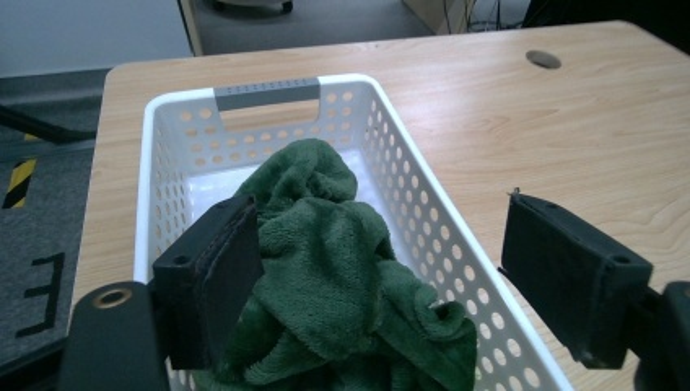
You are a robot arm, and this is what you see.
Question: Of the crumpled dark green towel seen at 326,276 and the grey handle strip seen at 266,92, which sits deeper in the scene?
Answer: the grey handle strip

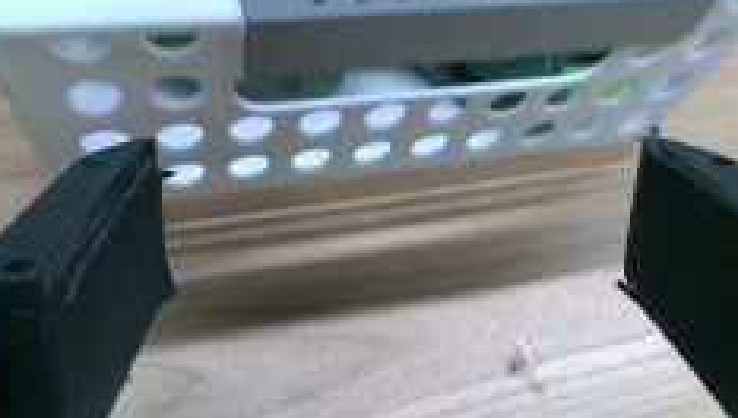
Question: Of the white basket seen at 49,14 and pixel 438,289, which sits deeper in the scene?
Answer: pixel 438,289

